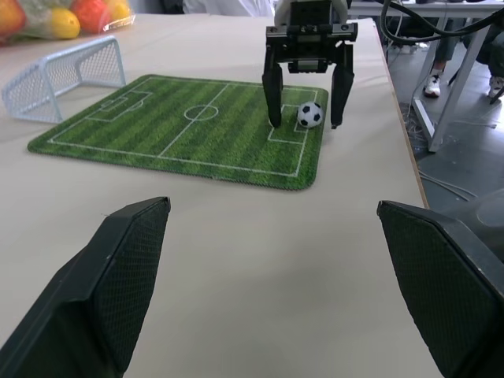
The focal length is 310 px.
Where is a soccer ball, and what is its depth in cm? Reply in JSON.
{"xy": [310, 115], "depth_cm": 26.2}
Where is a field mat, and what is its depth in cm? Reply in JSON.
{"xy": [190, 127], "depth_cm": 27.3}
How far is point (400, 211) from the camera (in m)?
0.09
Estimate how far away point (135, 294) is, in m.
0.07
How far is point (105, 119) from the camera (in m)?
0.29
